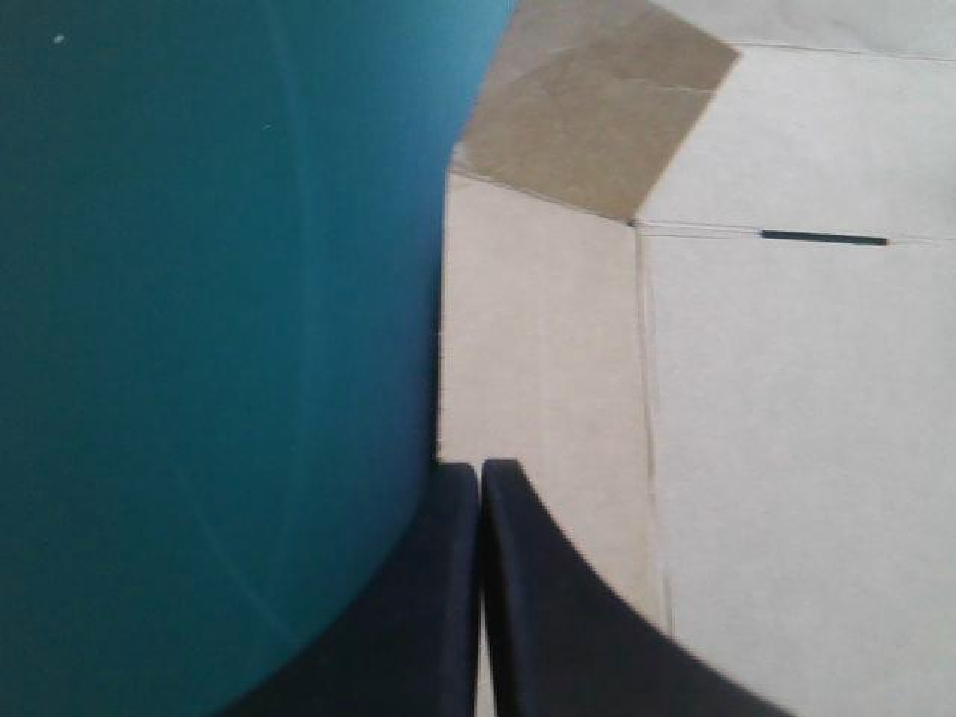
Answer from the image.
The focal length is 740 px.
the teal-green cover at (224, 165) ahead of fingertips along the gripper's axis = 235 mm
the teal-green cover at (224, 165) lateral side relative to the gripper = left
